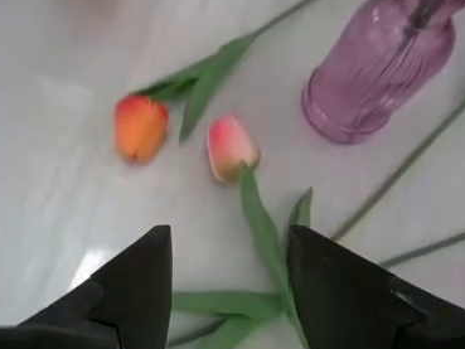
Which way would a fan aimed from the pink tulip located at (232, 148) at the orange tulip located at (143, 114) push the air, right or left as seen by the camera? left
If the ribbed purple vase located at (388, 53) had been mistakenly moved to exactly where the orange tulip located at (143, 114) is, which way would it need to go back in the image, right or left? right
With y pointing up, when moving the mouse from the orange tulip located at (143, 114) to the ribbed purple vase, is the vertical offset negative or positive? positive
In the horizontal range covered by the ribbed purple vase and the pink tulip located at (232, 148), is the pink tulip located at (232, 148) at the left or right end? left
